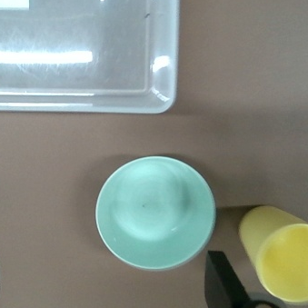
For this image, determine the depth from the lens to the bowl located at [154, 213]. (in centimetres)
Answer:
It's 40.3 centimetres away.
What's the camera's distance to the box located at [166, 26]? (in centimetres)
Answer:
I'd say 30.3 centimetres.
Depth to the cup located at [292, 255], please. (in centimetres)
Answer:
39.0 centimetres.
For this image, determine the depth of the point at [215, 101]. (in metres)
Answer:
Close to 0.387 metres.
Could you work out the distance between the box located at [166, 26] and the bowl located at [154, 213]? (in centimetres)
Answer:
Around 20.3 centimetres.
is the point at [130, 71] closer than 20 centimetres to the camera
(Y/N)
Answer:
N.
